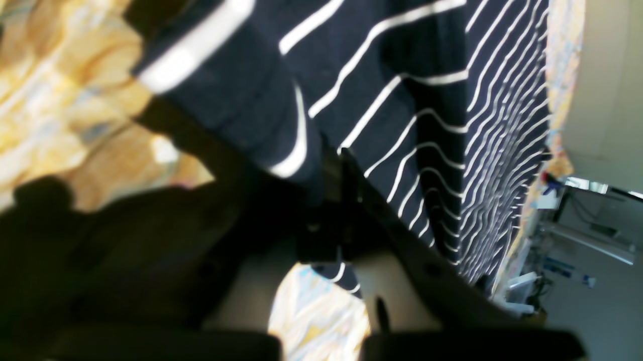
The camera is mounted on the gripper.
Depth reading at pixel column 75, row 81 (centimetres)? 6.6 cm
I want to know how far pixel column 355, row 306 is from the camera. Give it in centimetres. 18.5 cm
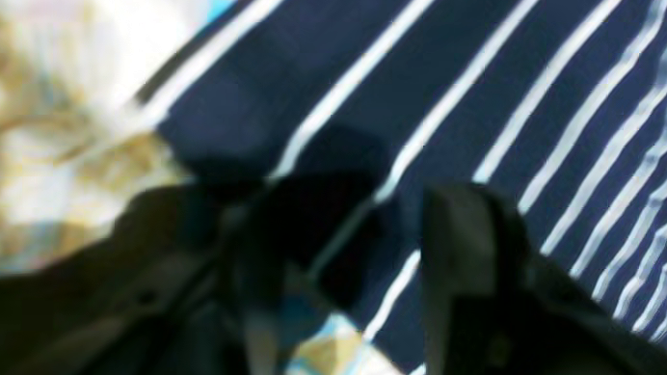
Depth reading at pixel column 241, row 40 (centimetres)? 11.1 cm
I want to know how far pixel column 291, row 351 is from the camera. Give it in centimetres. 12.5 cm
